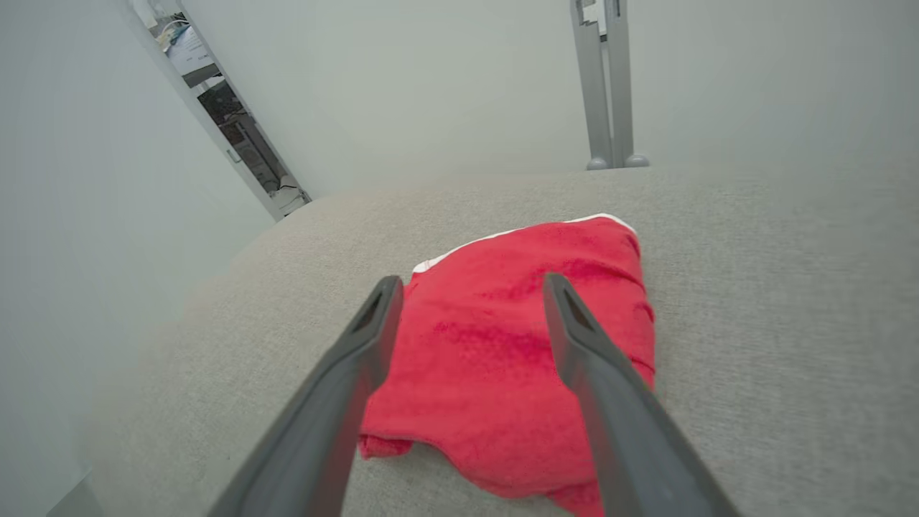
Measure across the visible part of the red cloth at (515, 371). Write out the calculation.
True size: about 15.7 cm
Endpoints: (483, 488), (558, 223)
Size in pixels = sqrt((558 - 483)^2 + (488 - 223)^2) = 275 px
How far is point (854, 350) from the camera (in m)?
0.167
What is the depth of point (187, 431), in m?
0.306
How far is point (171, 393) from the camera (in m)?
0.354
